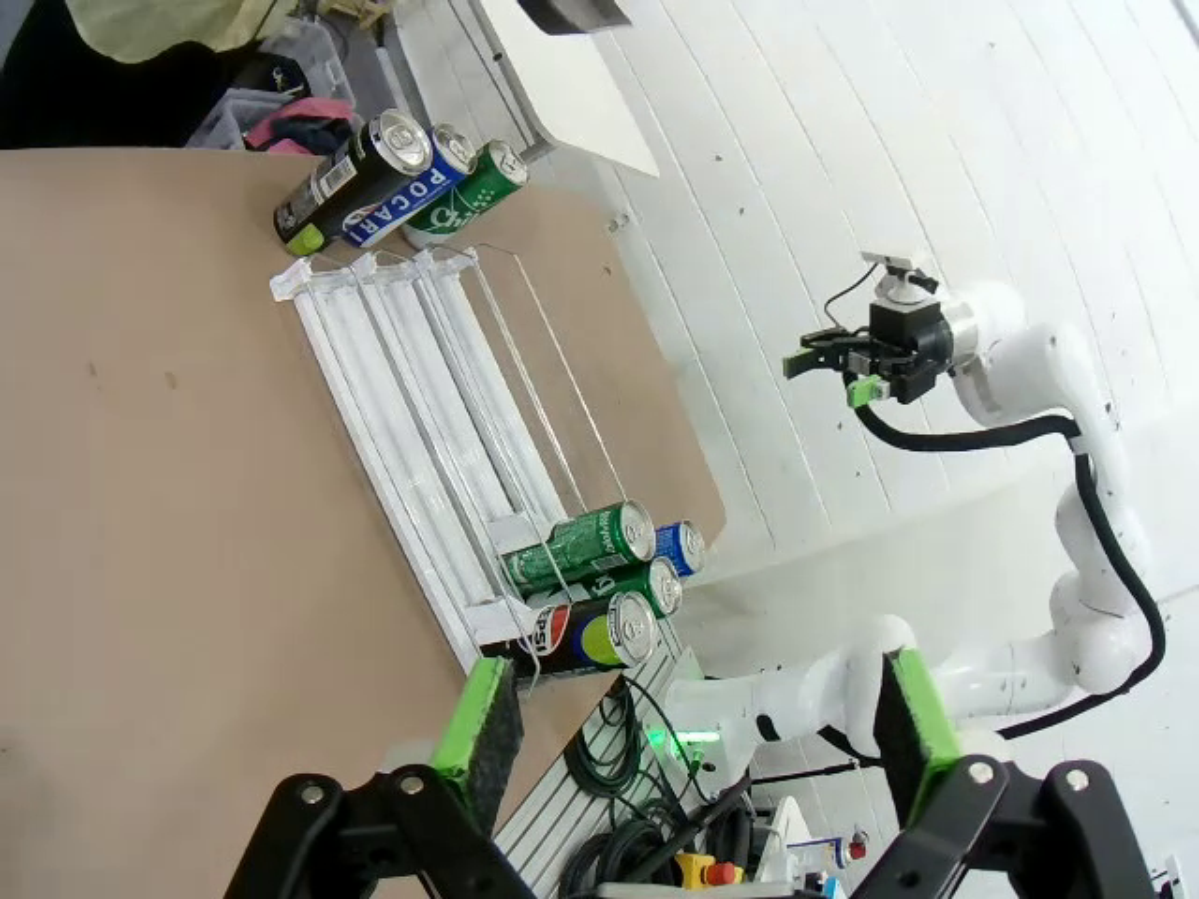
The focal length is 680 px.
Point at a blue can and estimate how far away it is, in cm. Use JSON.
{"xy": [680, 542], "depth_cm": 59.3}
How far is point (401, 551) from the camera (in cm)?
50.5
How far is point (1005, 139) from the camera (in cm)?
146.7
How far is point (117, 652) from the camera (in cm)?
29.6
